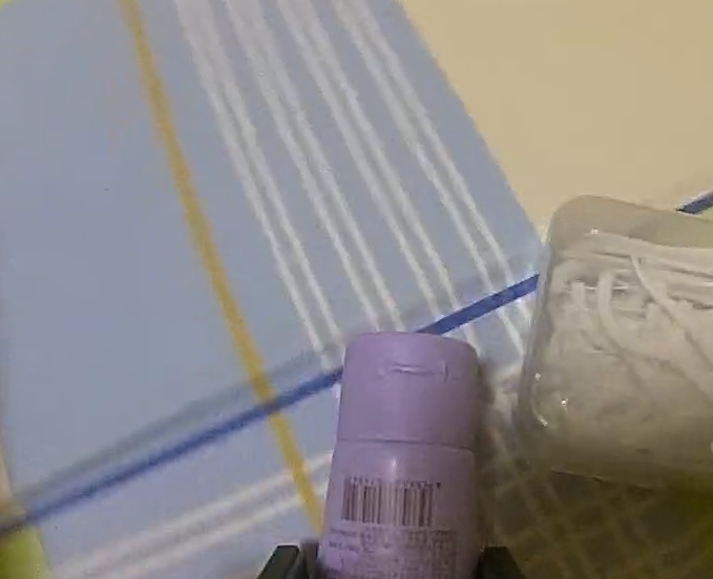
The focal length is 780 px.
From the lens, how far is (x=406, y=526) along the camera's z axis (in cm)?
14.1

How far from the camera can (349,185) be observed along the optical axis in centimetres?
20.0

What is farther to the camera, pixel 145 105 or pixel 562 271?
pixel 145 105

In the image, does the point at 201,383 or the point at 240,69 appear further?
the point at 240,69

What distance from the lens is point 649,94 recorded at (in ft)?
0.654

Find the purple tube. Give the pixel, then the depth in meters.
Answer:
(402, 467), 0.146 meters

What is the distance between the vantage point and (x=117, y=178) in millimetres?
210

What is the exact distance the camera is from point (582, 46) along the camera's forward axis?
0.680 ft

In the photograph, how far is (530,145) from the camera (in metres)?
0.197

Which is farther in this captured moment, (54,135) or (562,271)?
(54,135)

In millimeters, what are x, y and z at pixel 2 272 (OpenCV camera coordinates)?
(-100, -7, 205)

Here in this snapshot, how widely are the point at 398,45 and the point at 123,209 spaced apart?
3.48 inches

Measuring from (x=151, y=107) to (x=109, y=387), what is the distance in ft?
0.271

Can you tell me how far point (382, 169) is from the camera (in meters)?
0.200

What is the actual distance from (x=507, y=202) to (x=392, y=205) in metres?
0.029

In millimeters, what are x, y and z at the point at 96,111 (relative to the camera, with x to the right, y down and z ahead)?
(-77, -54, 221)

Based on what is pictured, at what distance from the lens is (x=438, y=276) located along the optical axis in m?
0.188

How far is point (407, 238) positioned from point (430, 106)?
1.56 inches
